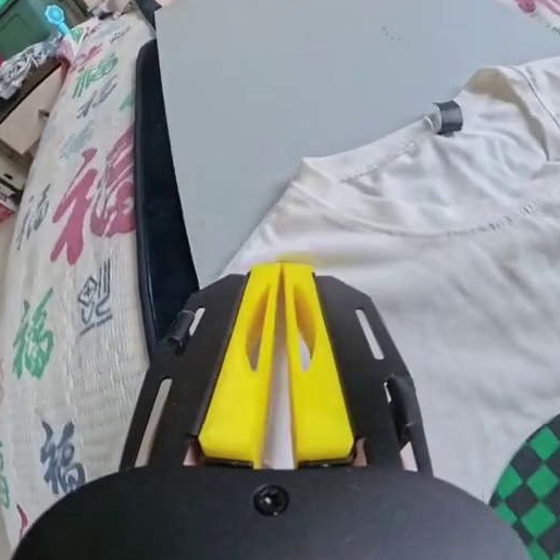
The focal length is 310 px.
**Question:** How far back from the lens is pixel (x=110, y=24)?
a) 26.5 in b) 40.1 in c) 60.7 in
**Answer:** b) 40.1 in

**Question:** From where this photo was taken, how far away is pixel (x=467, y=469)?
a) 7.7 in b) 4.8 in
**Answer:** b) 4.8 in

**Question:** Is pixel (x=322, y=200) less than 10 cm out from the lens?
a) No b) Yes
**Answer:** a) No

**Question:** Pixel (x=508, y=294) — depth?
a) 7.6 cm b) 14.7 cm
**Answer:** b) 14.7 cm

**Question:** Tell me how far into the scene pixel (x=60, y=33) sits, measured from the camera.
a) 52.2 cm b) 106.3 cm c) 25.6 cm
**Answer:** b) 106.3 cm

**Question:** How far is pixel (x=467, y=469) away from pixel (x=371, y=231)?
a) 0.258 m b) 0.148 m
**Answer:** b) 0.148 m

